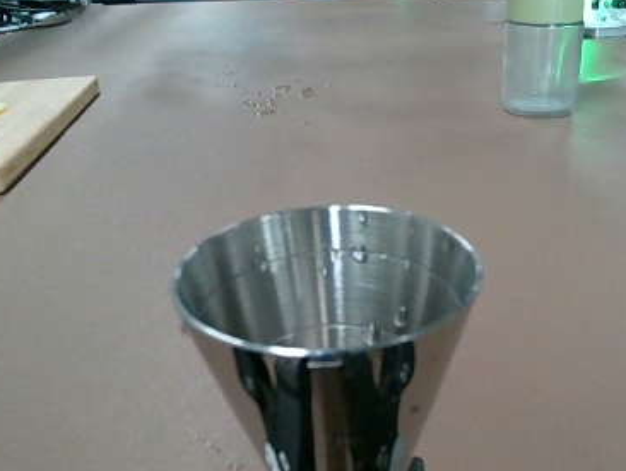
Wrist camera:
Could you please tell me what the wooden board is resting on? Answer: The brownish tabletop
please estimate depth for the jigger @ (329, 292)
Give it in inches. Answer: 4.8 in.
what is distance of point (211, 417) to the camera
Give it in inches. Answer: 9.9 in.
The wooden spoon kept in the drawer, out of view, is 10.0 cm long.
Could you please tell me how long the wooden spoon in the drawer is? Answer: 10.0 cm
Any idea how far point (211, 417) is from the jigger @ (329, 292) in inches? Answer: 5.8 in.
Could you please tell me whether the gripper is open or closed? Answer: The gripper's dark fingers are only seen reflected in the shiny metal, so I can't tell for certain whether it is open or closed.
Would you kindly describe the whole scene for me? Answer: A shiny metal cup with water droplets inside it stands in the foreground on a brownish surface. Farther back there are a few drops of liquid, part of a wooden board on the left, and a clear container with a yellowish-green top on the right. Some dark cables and a green glow can be seen near the top corners.
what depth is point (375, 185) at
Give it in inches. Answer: 18.2 in.
